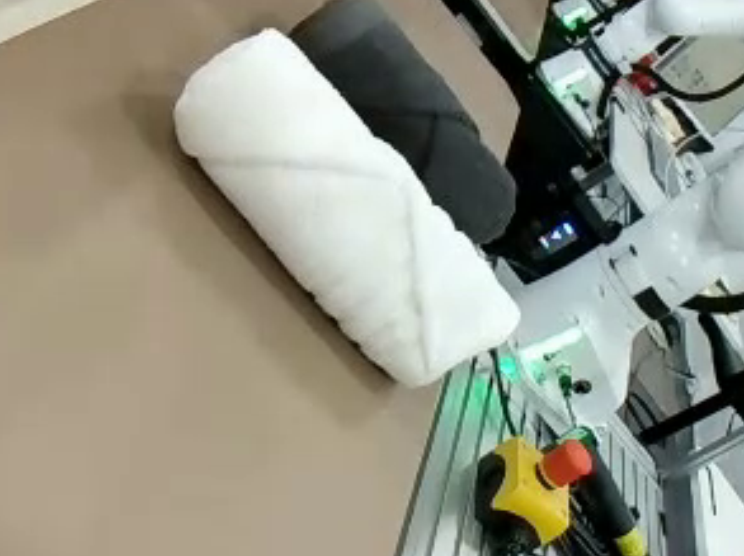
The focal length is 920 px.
Query: Any idea how wide the white towel located at (x=338, y=201) is, in centimetres?
Result: Around 8.5 cm, I'd say.
Query: Length of the white towel located at (x=338, y=201) (longest side), in centimetres?
Result: About 20.9 cm, I think.
Query: distance from camera to the white towel located at (x=338, y=201), in centimetres?
Result: Approximately 45.9 cm.
Query: please estimate depth for the grey towel located at (x=407, y=107)
(in centimetres)
Result: I'd say 61.6 cm.
